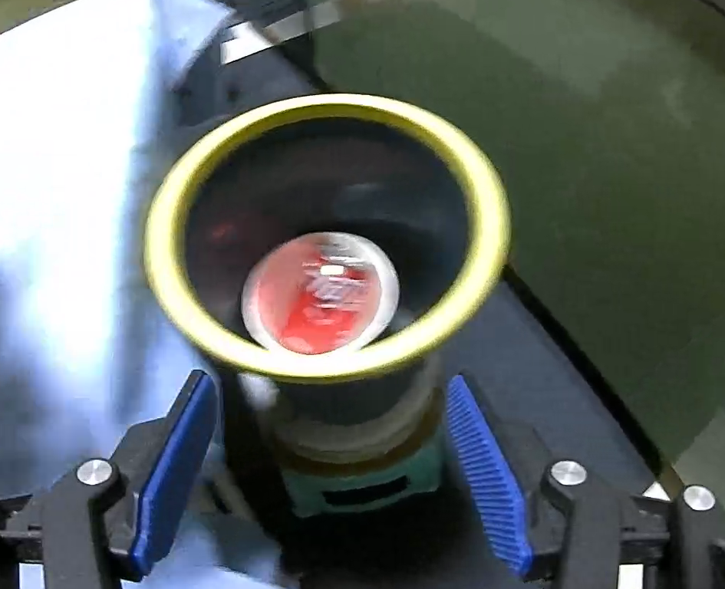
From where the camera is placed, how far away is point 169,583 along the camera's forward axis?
0.18 metres

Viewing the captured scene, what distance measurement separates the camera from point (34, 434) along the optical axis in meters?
0.18

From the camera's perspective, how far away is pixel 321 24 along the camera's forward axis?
1105 millimetres

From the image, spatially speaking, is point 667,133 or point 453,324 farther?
point 667,133

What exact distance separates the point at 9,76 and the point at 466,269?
478 millimetres

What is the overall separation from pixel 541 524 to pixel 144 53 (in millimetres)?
423

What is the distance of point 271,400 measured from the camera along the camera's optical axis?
48.9cm

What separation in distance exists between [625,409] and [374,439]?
61.0 centimetres

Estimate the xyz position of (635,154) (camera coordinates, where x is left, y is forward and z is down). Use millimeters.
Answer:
(-357, 518, -174)

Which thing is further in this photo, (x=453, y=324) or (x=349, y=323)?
(x=349, y=323)

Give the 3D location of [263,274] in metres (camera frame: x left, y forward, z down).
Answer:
(0.093, 0.440, -0.019)

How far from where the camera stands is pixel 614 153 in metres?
0.55

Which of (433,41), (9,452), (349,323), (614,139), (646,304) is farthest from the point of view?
(433,41)

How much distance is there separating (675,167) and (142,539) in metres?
0.61

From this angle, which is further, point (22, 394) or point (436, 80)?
point (436, 80)

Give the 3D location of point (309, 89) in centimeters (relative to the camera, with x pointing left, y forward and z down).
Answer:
(16.2, 139.0, -64.9)

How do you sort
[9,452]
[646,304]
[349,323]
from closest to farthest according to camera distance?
[9,452] → [349,323] → [646,304]

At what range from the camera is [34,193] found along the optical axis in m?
0.26

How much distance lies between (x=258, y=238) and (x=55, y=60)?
277 mm

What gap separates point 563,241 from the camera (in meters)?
0.76

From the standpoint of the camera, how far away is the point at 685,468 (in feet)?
2.27

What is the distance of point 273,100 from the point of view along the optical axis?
4.486ft

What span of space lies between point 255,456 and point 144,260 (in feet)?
2.19
